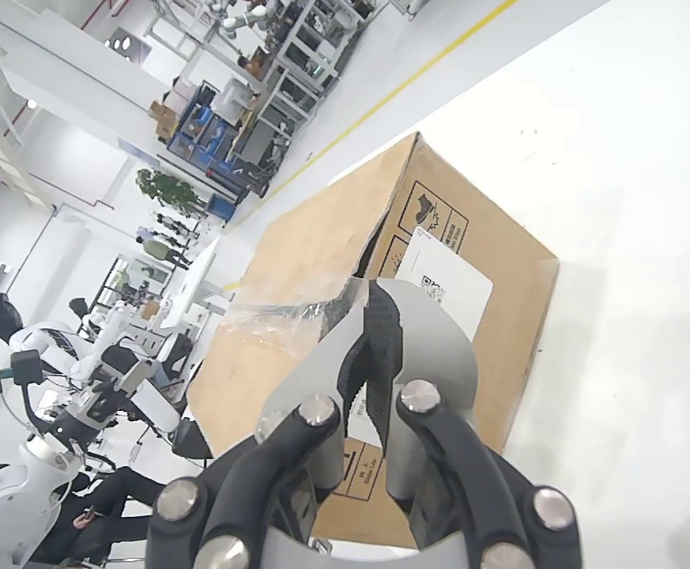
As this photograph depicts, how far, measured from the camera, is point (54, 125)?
19.971 feet

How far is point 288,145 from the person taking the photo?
559.9cm

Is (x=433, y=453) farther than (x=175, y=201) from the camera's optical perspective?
No

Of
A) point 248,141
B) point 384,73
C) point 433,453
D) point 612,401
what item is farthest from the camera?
point 248,141

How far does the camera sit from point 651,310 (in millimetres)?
215

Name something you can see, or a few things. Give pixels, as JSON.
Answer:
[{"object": "box", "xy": [324, 287]}]

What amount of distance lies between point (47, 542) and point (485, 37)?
3684mm

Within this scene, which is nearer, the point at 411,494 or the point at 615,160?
the point at 411,494

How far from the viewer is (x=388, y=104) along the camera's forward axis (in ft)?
9.753

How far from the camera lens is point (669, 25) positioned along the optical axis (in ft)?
0.979

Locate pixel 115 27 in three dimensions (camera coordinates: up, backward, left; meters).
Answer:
(3.910, -5.916, 3.489)

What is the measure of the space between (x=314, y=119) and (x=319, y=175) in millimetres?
1866

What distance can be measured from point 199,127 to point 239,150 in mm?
785

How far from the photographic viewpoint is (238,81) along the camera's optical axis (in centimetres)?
511.0

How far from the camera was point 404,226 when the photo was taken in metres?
0.229

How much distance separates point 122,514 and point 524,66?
2.717 metres

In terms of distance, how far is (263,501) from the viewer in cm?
6.6

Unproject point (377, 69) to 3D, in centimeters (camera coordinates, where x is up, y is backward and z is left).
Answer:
(208.4, -369.7, -30.3)
